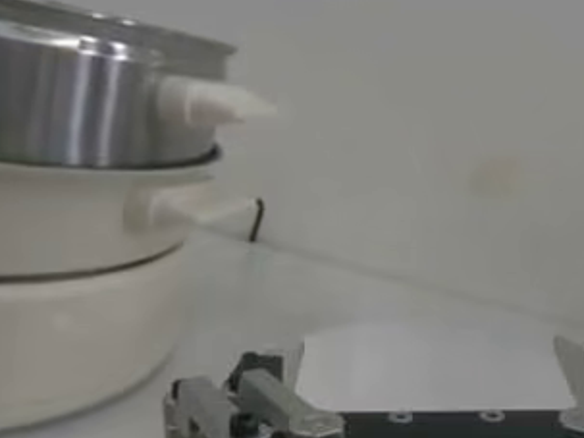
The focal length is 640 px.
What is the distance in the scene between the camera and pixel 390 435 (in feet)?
0.516

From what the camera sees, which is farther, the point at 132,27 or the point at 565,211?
the point at 565,211

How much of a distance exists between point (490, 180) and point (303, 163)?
0.208 m

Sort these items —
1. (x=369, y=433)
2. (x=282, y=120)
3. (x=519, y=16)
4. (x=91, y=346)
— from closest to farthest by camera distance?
1. (x=369, y=433)
2. (x=91, y=346)
3. (x=519, y=16)
4. (x=282, y=120)

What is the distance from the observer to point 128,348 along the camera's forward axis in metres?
0.396

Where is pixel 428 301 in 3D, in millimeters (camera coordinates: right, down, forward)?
(146, 88, 670)

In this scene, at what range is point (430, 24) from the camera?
2.161 feet

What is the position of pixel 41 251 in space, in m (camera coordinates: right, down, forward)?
(-0.120, 0.016, 0.338)

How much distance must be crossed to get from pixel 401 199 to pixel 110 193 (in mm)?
417

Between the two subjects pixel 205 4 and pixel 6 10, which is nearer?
pixel 6 10

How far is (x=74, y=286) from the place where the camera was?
1.162ft

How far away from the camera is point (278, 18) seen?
2.299 ft

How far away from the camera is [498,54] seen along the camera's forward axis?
64.8 centimetres

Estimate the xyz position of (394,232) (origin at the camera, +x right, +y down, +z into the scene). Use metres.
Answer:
(0.116, 0.015, 0.713)

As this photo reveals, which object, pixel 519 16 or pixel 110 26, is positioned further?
pixel 519 16

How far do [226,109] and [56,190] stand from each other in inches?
3.60

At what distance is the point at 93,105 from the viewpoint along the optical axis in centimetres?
32.6

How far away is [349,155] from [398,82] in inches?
3.78

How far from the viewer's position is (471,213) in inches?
27.12

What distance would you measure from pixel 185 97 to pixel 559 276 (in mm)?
501

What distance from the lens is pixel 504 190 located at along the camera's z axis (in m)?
0.675

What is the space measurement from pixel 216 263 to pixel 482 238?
288 mm

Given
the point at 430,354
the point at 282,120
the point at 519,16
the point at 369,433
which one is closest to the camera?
the point at 369,433
